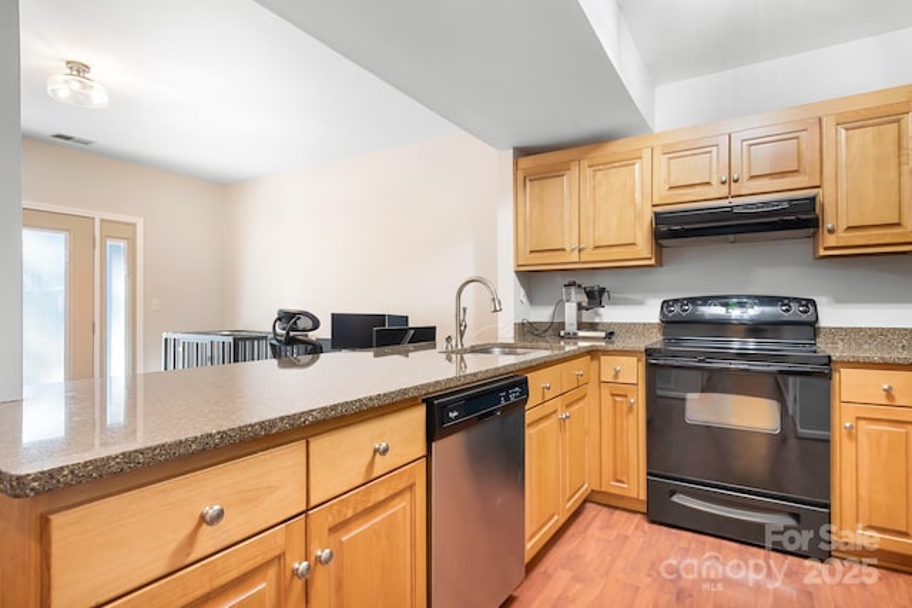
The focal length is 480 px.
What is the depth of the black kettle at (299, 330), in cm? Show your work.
Edges: (270, 344), (322, 344)
Physical size ≈ 23.9 cm
Apparent size = 322 - 270 = 52 px
Depth = focal length * physical size / apparent size = 480 * 23.9 / 52 = 220.6 cm
